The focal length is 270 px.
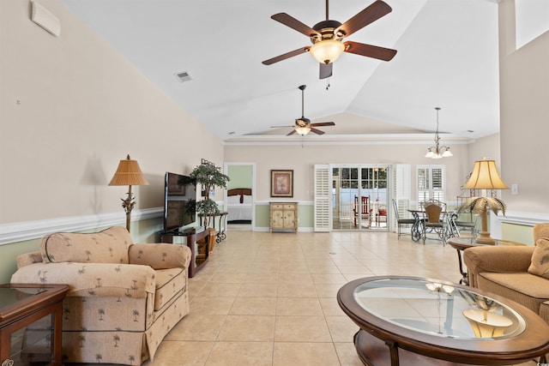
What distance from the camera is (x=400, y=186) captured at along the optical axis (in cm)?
762

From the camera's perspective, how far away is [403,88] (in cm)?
561

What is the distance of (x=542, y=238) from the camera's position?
225 cm

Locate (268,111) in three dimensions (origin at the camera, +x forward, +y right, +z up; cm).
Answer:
(621, -13, 165)

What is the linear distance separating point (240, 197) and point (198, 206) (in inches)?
217

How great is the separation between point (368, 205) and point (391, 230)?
944mm

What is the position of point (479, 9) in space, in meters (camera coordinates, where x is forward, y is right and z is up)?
(3.22, 2.47, 2.09)

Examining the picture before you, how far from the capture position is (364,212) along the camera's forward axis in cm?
802

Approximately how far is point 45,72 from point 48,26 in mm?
345

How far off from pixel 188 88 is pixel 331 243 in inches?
175

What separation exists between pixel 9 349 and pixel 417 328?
79.6 inches

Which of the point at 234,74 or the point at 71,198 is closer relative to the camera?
the point at 71,198

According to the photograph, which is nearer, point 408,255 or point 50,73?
point 50,73

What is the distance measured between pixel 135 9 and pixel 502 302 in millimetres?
3577

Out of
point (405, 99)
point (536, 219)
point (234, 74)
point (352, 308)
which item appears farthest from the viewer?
point (405, 99)

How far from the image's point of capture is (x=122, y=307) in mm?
1750

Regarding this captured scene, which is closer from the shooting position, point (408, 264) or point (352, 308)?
point (352, 308)

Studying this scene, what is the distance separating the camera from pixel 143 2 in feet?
7.61

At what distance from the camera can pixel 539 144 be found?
2.73 meters

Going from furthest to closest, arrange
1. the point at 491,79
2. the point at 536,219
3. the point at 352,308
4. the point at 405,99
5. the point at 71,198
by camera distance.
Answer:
1. the point at 405,99
2. the point at 491,79
3. the point at 536,219
4. the point at 71,198
5. the point at 352,308

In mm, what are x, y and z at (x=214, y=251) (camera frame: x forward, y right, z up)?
(5367, -1214, -1377)

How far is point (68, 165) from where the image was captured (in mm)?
2225

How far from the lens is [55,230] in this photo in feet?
6.88
